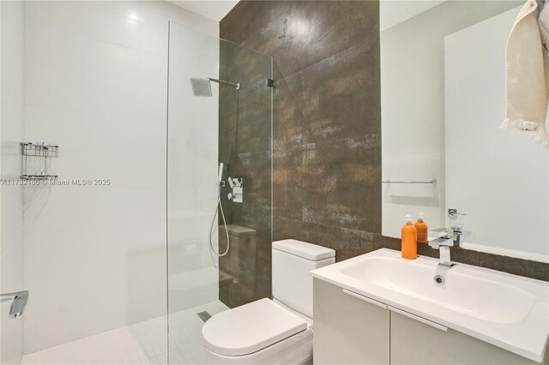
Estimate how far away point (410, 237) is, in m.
1.21
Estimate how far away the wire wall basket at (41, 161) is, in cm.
191.8
